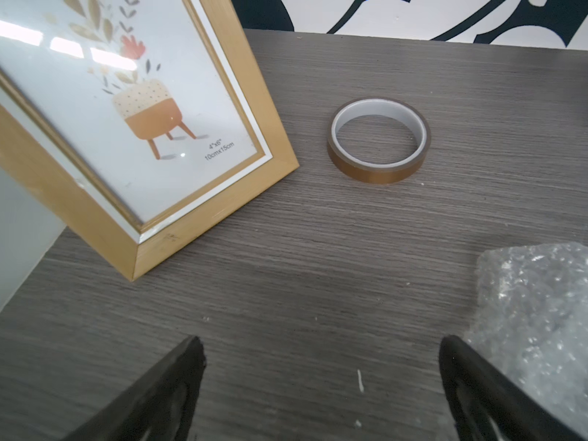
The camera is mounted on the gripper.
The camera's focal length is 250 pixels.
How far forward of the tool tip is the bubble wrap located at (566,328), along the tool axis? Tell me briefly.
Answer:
1.7 cm from the fingertips.
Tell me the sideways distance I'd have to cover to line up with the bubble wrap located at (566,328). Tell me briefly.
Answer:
11.7 cm right.
